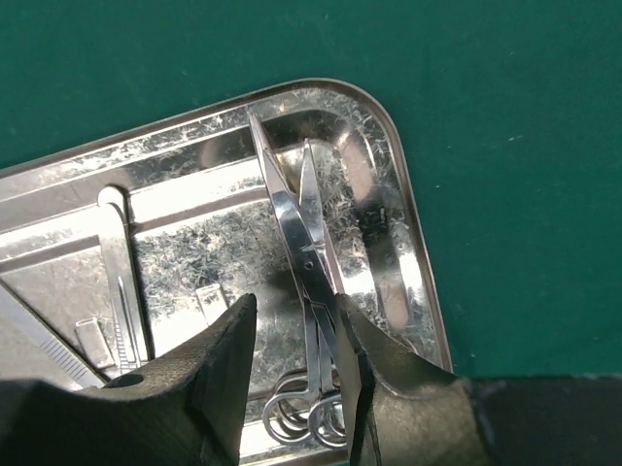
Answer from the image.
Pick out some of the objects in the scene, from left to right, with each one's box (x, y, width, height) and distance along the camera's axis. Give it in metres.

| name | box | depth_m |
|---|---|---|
| metal tray | [0, 80, 451, 384] | 0.161 |
| metal scalpel handle | [0, 283, 105, 105] | 0.169 |
| metal scalpel handle | [98, 186, 52, 187] | 0.160 |
| silver surgical scissors | [249, 114, 96, 335] | 0.175 |

